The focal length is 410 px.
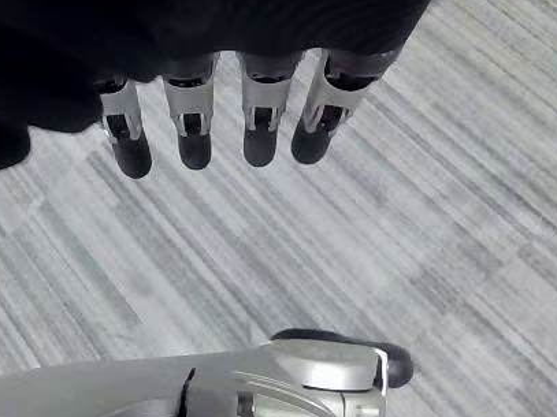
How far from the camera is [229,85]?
2.050 ft

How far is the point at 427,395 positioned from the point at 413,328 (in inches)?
3.42

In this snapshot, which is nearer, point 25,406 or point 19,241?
point 25,406

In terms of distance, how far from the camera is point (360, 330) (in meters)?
0.577

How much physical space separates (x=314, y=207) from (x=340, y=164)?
0.068m

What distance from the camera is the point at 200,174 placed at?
618mm

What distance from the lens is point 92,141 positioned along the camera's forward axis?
644mm

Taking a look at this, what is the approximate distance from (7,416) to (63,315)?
67.9cm

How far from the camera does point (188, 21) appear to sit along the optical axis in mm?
67

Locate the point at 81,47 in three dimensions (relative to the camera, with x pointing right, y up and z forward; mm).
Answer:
(-30, 25, 62)

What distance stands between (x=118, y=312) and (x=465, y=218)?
1.698ft

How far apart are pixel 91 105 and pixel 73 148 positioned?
0.644 meters

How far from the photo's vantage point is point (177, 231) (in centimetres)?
61.7

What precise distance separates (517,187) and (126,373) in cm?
60.5

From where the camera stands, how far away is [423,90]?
611mm

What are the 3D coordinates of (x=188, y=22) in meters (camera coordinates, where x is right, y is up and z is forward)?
(-0.015, 0.030, 0.068)

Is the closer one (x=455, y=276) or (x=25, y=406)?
(x=25, y=406)

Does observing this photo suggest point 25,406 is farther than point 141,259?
No

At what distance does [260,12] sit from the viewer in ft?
0.233

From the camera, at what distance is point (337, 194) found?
59.8 cm

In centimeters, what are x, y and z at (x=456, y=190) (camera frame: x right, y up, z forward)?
(22.8, 2.1, 58.7)
